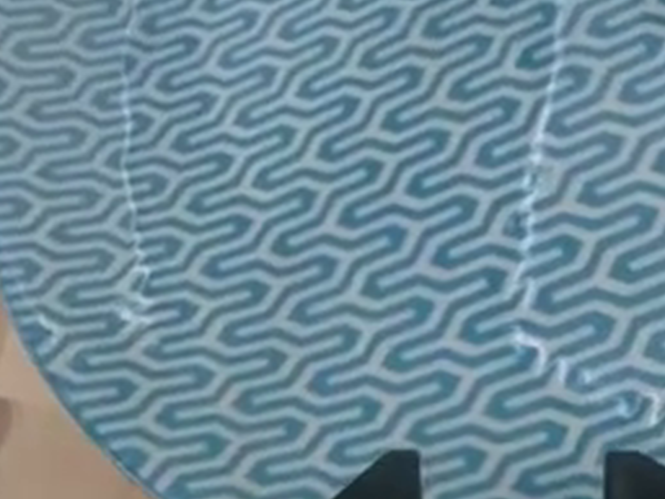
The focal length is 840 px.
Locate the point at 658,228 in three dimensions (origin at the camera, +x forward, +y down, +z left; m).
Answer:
(0.134, -0.004, -0.054)

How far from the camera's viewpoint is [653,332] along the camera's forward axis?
0.413 ft

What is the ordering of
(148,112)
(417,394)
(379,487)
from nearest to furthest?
(379,487) < (417,394) < (148,112)

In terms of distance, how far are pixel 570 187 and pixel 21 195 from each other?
0.10 meters

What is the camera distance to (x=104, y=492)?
6.48 inches

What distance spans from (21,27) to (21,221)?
41 mm

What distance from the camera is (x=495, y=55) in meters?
0.16

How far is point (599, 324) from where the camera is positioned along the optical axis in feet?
0.42

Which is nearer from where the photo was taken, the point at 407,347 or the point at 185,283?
the point at 407,347

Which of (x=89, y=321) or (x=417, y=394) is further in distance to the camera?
(x=89, y=321)

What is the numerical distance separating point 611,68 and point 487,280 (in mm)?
46

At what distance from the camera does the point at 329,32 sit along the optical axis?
0.17m

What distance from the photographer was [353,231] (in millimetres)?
154

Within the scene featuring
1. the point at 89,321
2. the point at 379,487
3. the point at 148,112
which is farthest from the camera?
the point at 148,112

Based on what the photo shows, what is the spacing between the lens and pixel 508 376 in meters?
0.13

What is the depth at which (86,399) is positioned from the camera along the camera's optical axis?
14.9 centimetres

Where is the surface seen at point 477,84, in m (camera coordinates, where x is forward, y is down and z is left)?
(0.158, -0.031, -0.027)

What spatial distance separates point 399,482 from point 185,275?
7.9 centimetres

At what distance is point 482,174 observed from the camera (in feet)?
0.49

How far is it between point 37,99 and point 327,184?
0.06m

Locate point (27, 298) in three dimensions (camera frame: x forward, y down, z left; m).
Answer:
(0.160, 0.009, 0.055)

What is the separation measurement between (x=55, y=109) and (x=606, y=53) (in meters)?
0.11
